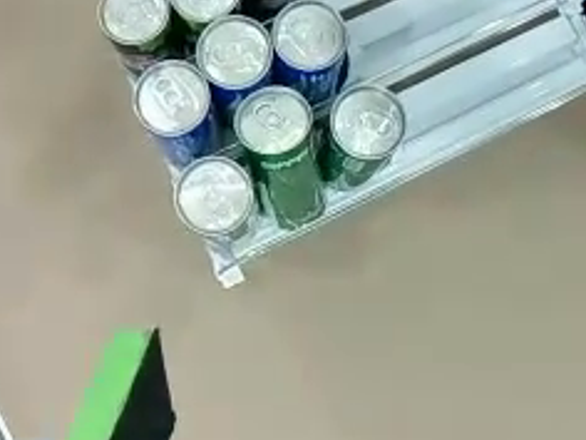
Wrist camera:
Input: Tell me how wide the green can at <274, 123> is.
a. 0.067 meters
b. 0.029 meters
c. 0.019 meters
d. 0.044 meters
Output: d. 0.044 meters
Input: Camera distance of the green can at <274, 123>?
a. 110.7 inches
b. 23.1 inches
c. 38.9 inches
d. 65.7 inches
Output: b. 23.1 inches
